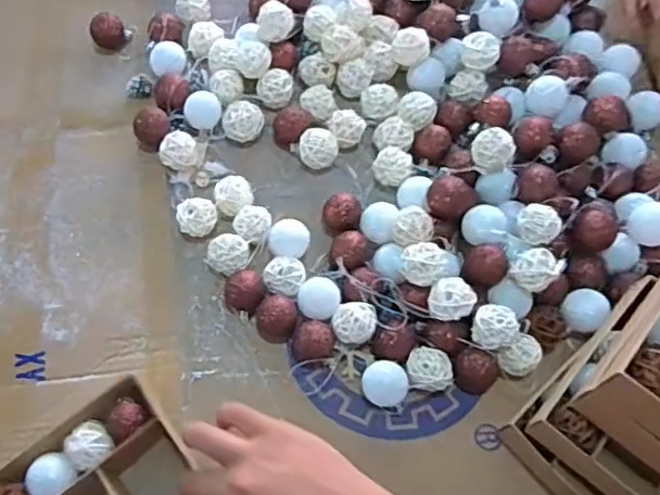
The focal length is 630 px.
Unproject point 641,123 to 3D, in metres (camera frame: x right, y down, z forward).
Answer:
(0.317, -0.127, 0.723)

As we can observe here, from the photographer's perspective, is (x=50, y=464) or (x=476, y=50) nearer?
(x=50, y=464)

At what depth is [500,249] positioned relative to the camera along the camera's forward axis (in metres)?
0.607

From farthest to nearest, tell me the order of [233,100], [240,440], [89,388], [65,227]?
[233,100] > [65,227] > [89,388] > [240,440]

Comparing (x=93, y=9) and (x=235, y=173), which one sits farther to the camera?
(x=93, y=9)

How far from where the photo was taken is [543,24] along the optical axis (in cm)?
75.2

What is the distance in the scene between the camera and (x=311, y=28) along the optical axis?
27.62 inches

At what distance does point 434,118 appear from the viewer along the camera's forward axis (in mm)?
691

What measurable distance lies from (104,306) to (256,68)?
0.951ft

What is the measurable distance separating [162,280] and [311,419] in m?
0.193

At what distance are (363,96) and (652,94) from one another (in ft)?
0.965

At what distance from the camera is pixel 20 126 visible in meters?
0.640

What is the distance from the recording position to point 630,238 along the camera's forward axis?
0.637 metres

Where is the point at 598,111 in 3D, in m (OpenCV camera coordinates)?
(0.258, -0.132, 0.678)

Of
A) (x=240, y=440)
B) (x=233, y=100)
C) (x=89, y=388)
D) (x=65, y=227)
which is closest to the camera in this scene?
(x=240, y=440)

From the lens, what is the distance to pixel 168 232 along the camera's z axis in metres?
0.615

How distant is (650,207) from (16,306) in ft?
1.958

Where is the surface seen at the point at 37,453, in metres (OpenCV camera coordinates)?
(-0.231, 0.163, 0.465)

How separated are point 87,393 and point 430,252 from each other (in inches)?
12.87

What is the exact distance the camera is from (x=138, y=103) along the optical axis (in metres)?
0.670

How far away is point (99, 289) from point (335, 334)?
228mm

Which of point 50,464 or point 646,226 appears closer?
point 50,464

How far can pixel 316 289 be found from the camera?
58.7cm
